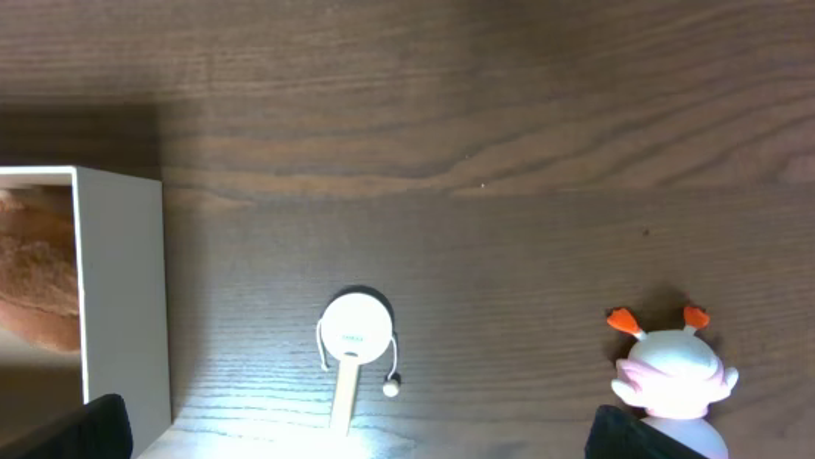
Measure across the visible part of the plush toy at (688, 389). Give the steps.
Physical size: about 7.0 cm
Endpoints: (621, 398), (735, 384)
Size in pixels = sqrt((735 - 621)^2 + (398 - 384)^2) = 115 px
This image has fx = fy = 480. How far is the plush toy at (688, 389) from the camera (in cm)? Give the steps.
Distance from the camera = focal length * physical size / size in pixels = 480 * 7.0 / 115 = 29.2 cm
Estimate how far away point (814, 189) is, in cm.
31.8
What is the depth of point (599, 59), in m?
0.322
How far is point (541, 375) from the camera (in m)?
0.341
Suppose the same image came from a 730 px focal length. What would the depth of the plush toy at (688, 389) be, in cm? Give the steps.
Distance from the camera = focal length * physical size / size in pixels = 730 * 7.0 / 115 = 44.4 cm
